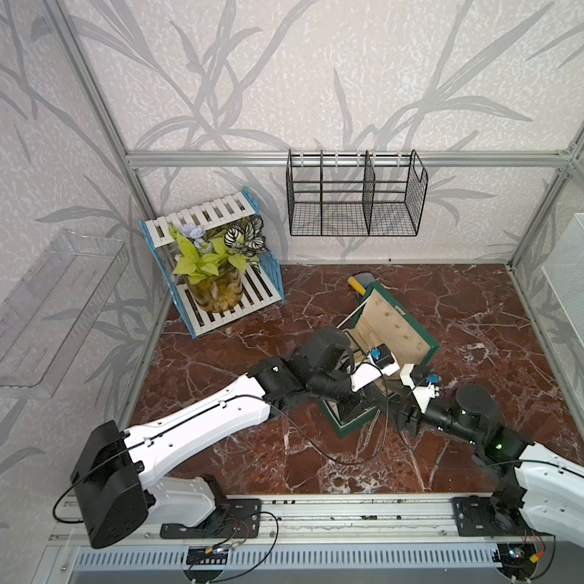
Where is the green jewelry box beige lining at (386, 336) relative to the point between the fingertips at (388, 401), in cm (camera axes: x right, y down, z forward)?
2.8, -10.1, 20.7
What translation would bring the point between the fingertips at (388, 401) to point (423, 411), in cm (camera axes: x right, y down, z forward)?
6.1, 1.1, -2.5
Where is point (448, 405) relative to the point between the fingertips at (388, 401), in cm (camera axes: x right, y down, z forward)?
11.1, 0.2, -1.4
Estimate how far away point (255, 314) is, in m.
1.098
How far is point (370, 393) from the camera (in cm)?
62.6
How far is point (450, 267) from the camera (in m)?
1.224
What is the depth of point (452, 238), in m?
1.206
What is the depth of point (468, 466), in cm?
82.0
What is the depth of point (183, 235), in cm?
88.8
